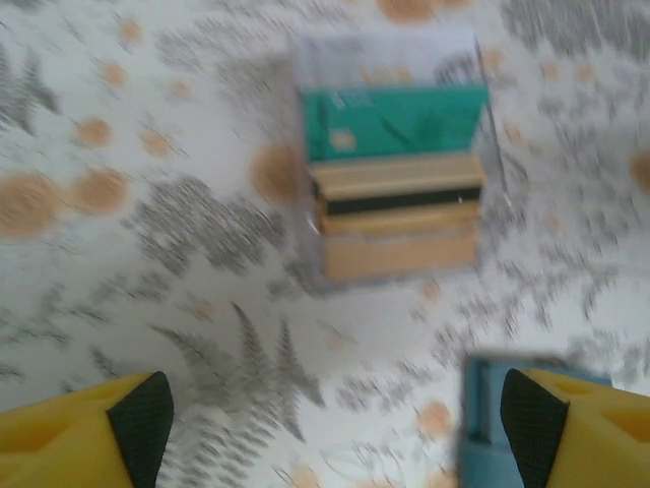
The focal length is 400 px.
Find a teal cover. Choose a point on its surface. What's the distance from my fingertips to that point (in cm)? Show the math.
Where the fingertips would meet: at (335, 389), depth ≈ 9.4 cm
Teal cover: at (350, 122), depth ≈ 19.5 cm
Forward = object depth − fingertip depth = 19.5 − 9.4 = 10.1 cm
Right of the fingertips ≈ 0.9 cm
Down from the fingertips ≈ -9.5 cm
Straight-line distance = √(forward² + right² + down²) = √(10.1² + 0.9² + (-9.5)²) = 13.9 cm
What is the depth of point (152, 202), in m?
0.225
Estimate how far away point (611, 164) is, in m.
0.275
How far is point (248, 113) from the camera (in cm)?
25.1
